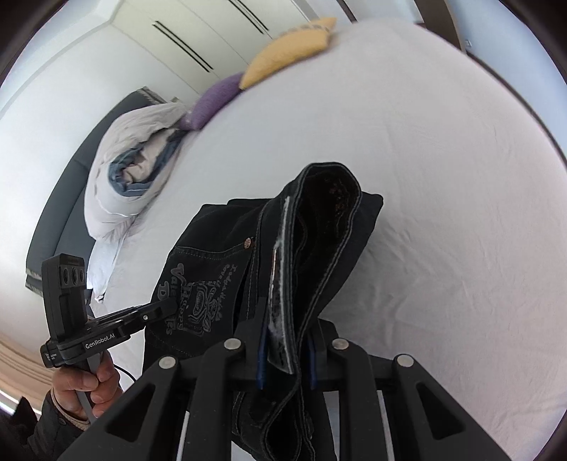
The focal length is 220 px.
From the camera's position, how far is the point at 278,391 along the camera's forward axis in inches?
3.32

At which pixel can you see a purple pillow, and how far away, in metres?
(212, 103), 0.804 metres

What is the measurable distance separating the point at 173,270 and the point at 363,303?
0.718 feet

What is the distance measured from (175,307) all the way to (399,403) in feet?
0.803

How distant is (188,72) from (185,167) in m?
2.185

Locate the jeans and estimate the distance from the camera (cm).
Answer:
(319, 248), 12.9 cm

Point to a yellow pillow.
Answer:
(291, 49)

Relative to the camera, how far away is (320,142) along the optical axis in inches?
12.39

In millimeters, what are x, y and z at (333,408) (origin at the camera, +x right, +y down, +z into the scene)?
(39, 127, 135)

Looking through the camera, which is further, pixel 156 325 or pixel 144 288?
pixel 144 288

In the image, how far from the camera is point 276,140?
1.292ft

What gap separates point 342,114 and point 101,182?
792 millimetres

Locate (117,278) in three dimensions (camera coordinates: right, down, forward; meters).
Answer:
(-0.655, 0.128, 0.676)

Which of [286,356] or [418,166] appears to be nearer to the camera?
[286,356]

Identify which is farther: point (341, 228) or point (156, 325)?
point (156, 325)

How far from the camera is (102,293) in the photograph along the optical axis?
779 millimetres

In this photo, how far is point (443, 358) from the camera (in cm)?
12.3

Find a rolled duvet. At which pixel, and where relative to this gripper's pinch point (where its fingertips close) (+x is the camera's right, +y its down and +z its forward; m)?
(134, 166), offset (-0.575, -0.343, 0.531)

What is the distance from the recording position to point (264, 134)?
436mm

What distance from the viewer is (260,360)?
7.2cm

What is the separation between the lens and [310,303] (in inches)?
3.89
